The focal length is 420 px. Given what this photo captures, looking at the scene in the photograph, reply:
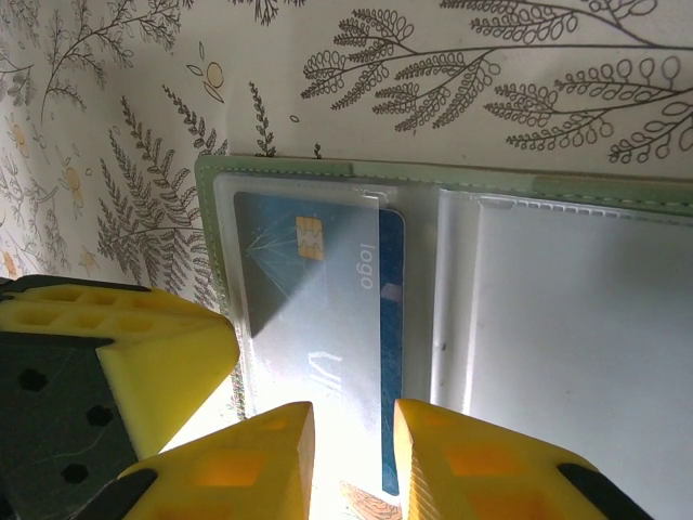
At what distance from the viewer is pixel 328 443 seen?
13.5 cm

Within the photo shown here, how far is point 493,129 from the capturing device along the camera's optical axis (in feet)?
0.280

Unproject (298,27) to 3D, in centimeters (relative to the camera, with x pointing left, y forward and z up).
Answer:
(1.3, 10.5, 5.8)

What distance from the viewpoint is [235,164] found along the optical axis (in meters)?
0.134

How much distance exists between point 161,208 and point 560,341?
148 mm

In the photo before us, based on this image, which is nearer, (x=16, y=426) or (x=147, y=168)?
(x=16, y=426)

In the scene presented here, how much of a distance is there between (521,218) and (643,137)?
0.024 m

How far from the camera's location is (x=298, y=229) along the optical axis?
0.363 ft

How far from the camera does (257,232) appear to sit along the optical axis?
0.122 meters

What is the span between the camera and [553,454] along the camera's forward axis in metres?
0.065

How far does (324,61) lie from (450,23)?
0.033 m

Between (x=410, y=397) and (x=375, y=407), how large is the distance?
0.013 metres

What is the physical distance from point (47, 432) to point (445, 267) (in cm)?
10.4

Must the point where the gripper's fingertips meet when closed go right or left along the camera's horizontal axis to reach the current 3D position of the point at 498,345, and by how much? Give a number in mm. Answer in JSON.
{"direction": "right", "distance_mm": 31}

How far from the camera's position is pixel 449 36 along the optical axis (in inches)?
3.33

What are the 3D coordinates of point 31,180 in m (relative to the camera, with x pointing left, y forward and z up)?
(0.182, 0.239, 0.045)

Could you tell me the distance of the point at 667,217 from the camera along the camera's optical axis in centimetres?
6.8

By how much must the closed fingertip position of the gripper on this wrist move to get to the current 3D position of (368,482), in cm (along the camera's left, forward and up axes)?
(-0.5, 3.9, -3.5)

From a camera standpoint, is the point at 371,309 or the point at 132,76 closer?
the point at 371,309

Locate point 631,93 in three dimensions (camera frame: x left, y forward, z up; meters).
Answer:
(-0.048, 0.070, 0.028)

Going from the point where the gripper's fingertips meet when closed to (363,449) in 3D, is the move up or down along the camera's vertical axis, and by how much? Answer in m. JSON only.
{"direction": "down", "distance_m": 0.021}

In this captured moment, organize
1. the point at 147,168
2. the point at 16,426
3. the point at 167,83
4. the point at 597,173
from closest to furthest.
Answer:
1. the point at 597,173
2. the point at 16,426
3. the point at 167,83
4. the point at 147,168

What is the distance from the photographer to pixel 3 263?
1.077 ft

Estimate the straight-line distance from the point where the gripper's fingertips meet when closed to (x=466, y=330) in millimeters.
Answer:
32

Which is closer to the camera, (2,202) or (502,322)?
(502,322)

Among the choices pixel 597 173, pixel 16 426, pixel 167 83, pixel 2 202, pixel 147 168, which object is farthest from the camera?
pixel 2 202
